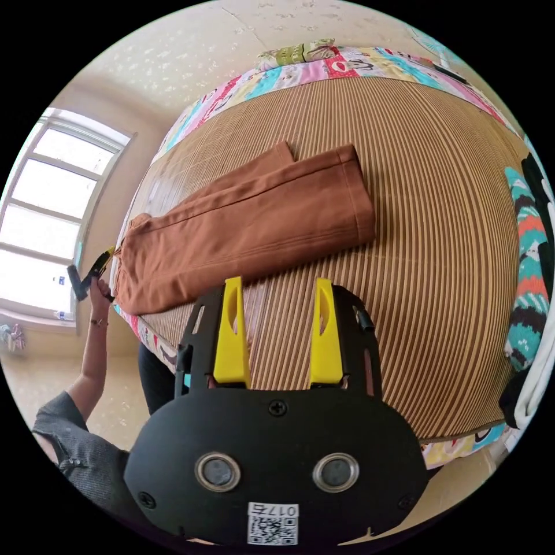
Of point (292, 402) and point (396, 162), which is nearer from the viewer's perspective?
point (292, 402)

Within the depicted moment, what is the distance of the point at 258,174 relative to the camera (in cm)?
25.6

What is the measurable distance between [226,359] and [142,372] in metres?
0.581

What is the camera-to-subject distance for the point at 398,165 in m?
0.170

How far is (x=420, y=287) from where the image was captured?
154 mm

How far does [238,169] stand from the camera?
0.274 meters

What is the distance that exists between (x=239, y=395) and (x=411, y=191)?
28.9 cm

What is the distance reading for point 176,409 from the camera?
4.0 cm

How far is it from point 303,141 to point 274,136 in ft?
0.285

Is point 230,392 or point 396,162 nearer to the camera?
point 230,392

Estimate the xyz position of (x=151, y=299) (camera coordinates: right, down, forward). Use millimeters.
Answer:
(-314, 42, 330)

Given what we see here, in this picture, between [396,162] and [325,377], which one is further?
[396,162]

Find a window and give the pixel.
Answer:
(46, 231)

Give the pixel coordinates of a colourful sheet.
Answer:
(324, 66)

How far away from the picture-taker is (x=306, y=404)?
45 mm

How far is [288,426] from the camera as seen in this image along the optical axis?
0.127ft

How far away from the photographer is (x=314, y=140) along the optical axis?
23.6 centimetres

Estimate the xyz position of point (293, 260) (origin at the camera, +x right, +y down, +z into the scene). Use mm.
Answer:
(20, -27, 198)

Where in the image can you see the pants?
(248, 225)

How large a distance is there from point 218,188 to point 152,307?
32.3 cm
